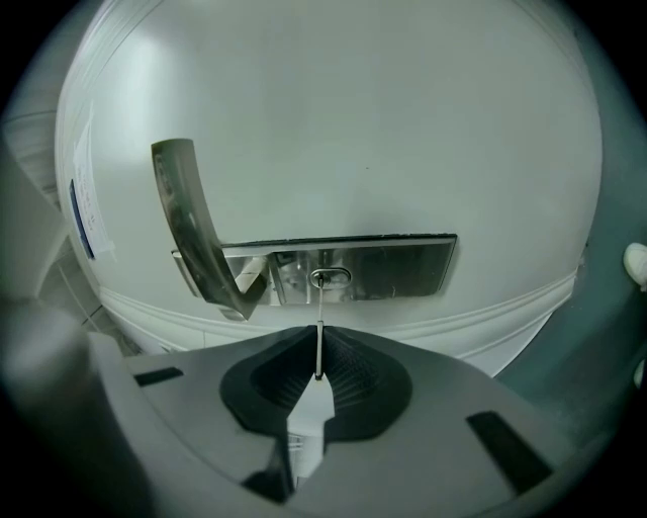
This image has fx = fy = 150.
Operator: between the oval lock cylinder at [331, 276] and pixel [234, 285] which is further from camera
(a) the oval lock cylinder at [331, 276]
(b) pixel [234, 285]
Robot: (a)
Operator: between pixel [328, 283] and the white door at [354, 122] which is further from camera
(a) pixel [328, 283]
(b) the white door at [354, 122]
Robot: (a)
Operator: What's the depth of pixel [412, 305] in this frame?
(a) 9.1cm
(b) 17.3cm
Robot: (b)
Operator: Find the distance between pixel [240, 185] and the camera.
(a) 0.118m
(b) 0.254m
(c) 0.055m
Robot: (a)
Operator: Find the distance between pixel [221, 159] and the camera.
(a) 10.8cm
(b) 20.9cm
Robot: (a)
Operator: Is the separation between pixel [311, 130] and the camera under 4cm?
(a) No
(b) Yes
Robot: (a)
